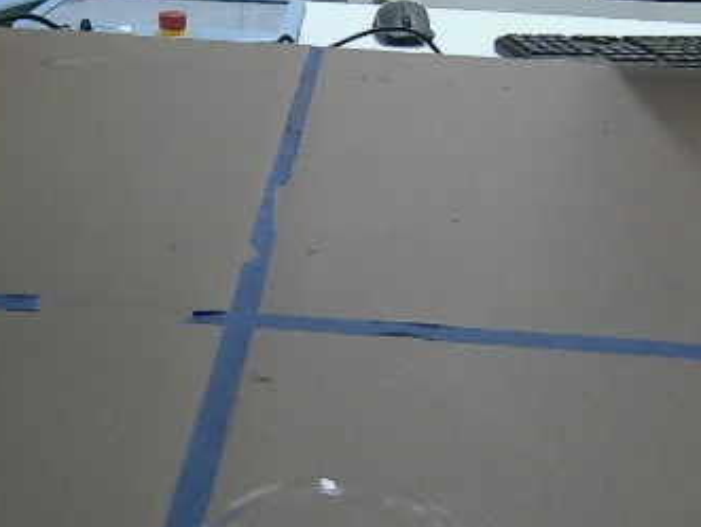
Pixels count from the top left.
From where the picture was taken, pixel x=234, y=75 is about 624 mm away.
Seen from the camera, pixel x=490, y=525 lies at a depth of 252 mm.
In this photo, of pixel x=666, y=426 and pixel x=498, y=299, the more distant one is pixel x=498, y=299.
Pixel x=513, y=396 is at a depth of 308 mm.
From the viewpoint of this photo, pixel x=511, y=301 is 366 mm away.
Seen from the camera, pixel x=585, y=233 lies at a depth of 429 mm.
